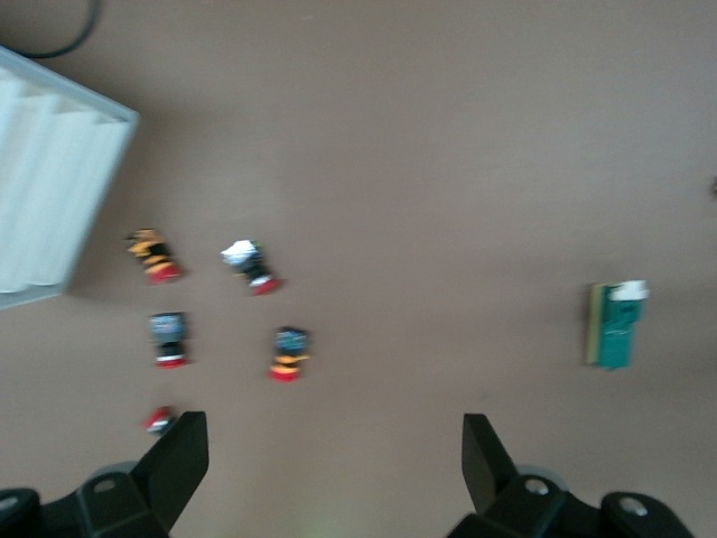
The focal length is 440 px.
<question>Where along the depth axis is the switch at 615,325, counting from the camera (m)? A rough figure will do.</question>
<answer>0.61 metres from the camera.</answer>
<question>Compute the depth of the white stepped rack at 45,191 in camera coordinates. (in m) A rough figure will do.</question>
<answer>Close to 0.51 metres.</answer>
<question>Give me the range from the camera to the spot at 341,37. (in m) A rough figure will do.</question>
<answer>Depth: 0.59 metres.</answer>
